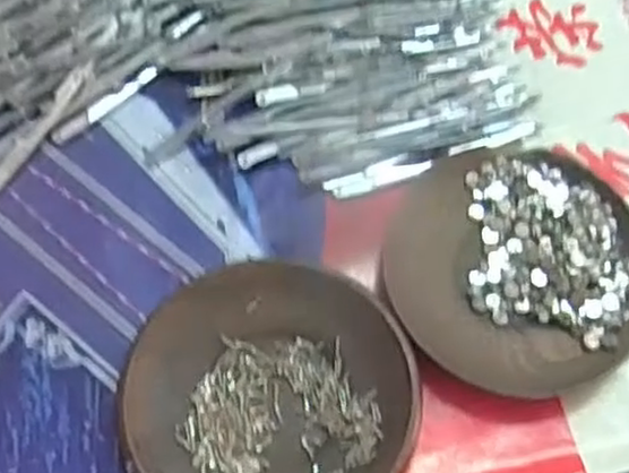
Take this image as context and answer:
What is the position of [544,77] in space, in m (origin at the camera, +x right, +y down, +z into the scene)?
(0.118, -0.082, 0.403)

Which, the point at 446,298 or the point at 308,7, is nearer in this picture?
the point at 446,298

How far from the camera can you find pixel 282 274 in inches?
13.32

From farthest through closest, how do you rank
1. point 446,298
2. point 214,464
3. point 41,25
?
point 41,25, point 446,298, point 214,464

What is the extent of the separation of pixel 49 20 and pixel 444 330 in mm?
232

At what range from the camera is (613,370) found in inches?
12.93

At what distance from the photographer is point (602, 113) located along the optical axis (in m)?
0.39

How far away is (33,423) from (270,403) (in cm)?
9.4

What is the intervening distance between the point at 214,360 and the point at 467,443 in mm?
108

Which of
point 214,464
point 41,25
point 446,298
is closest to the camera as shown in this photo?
point 214,464

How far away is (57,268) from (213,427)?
0.333ft

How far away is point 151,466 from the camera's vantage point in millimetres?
299

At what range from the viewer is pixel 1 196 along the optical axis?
1.202 ft

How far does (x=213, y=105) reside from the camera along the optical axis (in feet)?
1.25

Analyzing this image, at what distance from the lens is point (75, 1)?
0.38 metres

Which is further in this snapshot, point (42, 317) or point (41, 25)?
point (41, 25)

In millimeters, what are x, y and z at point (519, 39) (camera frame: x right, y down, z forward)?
(108, -104, 414)

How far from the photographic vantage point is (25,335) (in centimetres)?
33.9

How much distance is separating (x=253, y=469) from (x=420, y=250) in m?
0.12

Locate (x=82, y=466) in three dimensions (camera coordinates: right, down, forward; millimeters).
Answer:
(-90, 89, 314)

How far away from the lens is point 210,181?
371mm

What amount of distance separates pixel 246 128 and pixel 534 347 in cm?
16.5

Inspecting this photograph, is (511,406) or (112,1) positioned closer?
(511,406)
